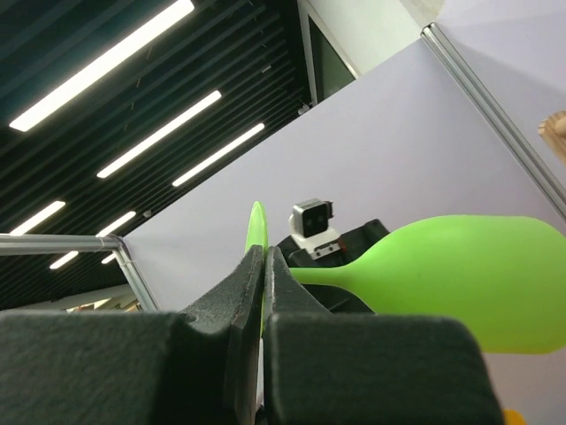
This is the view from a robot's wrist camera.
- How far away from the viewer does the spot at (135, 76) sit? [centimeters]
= 202.9
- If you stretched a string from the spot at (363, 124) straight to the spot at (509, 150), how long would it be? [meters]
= 0.364
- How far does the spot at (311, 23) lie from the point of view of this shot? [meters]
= 2.234
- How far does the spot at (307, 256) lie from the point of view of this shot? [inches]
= 16.0
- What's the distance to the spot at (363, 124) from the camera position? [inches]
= 35.6
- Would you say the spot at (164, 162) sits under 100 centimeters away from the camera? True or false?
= false
